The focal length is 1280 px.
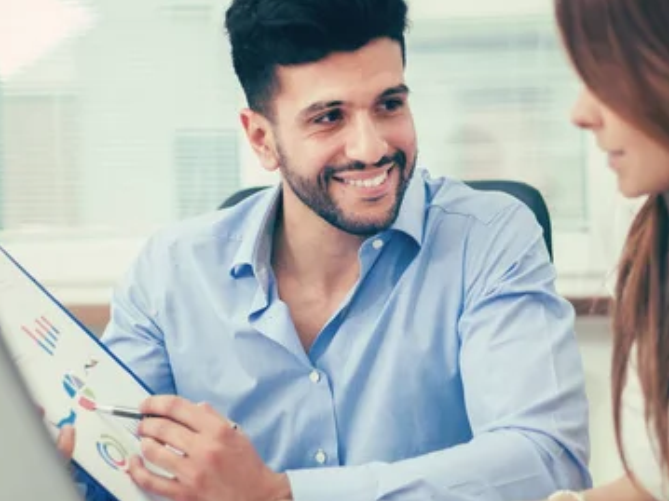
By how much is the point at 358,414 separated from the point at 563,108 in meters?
1.23

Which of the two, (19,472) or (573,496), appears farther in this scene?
(573,496)

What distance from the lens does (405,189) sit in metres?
1.71

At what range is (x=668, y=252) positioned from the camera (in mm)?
1028

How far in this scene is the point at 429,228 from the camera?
5.56 ft

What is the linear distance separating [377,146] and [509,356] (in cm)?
36

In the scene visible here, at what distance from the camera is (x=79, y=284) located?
2820 millimetres

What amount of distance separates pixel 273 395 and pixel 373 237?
25 centimetres

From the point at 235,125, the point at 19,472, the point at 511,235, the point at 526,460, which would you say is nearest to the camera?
the point at 19,472

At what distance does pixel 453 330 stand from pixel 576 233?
1106 millimetres

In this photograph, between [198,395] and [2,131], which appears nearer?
[198,395]

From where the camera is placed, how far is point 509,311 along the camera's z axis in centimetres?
156

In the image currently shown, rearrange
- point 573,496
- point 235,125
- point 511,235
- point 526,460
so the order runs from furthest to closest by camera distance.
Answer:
point 235,125 > point 511,235 > point 526,460 > point 573,496

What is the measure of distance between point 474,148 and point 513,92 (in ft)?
0.46

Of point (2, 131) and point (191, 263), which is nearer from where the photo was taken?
point (191, 263)

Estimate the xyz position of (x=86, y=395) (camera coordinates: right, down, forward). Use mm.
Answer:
(-241, 142, 1259)

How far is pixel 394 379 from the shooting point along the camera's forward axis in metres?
1.61

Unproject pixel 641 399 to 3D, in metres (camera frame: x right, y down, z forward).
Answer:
(0.25, 0.12, 1.01)

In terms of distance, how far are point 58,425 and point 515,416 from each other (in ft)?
1.66

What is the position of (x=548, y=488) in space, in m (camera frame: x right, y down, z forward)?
(0.23, 0.26, 1.39)

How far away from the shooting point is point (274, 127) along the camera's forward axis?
183 cm

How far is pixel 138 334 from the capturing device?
1736 millimetres

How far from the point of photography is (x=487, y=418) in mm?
1488
